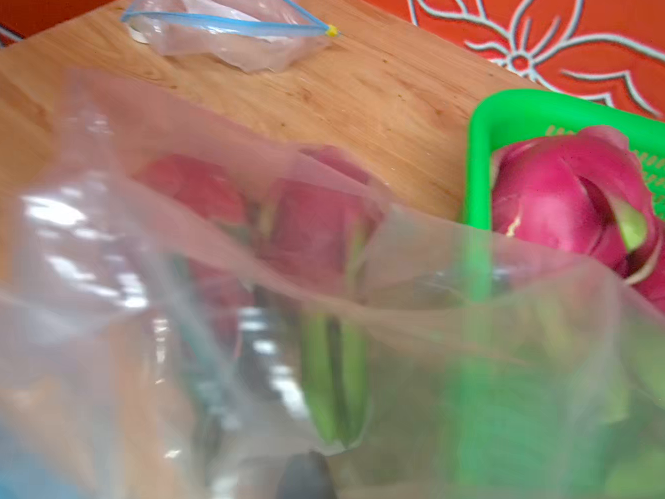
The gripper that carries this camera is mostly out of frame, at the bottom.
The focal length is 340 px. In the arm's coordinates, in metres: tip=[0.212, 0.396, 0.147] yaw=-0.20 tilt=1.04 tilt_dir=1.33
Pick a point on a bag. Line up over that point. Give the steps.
Bag: at (252, 28)
Going straight down, the gripper lands at: (294, 494)
Gap right in the picture ≈ -0.059 m
Gap up in the picture ≈ 0.396 m
Picture right, in the arm's axes = (cos(yaw), sin(yaw)) = (cos(-0.20), sin(-0.20)) = (0.980, -0.199)
Picture up, in the arm's axes = (-sin(yaw), cos(yaw)) = (0.199, 0.980)
Move = gap right * picture right + gap up * picture up = -0.059 * (0.980, -0.199) + 0.396 * (0.199, 0.980) = (0.021, 0.400) m
Target = tip + move = (0.212, 0.396) + (0.021, 0.400) = (0.233, 0.796) m
Length of the move = sqrt(0.021^2 + 0.400^2) = 0.401 m
Lined up already (within 0.02 m)? 0.401 >= 0.02, so no
